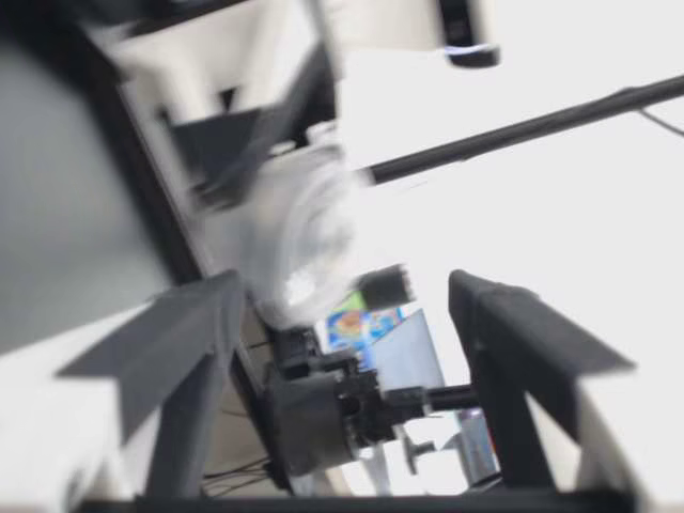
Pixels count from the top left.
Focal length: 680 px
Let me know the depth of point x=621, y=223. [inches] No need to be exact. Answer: Estimated at 74 in.
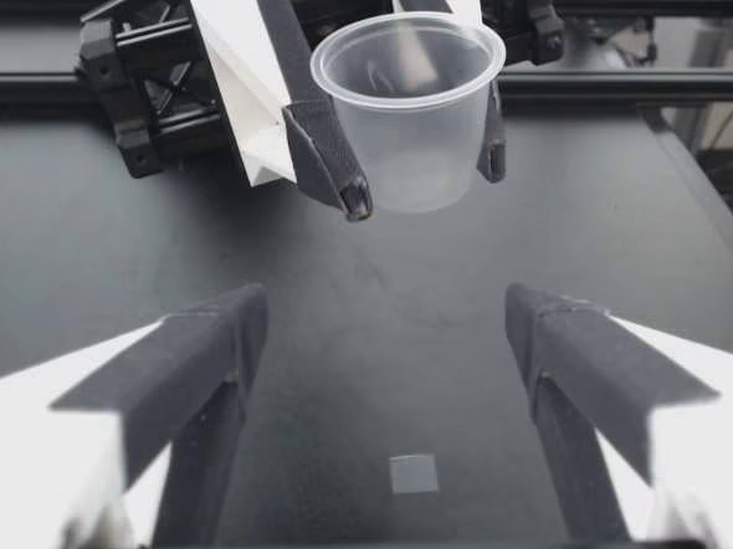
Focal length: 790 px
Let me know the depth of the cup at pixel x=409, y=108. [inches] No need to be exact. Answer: Estimated at 7 in.
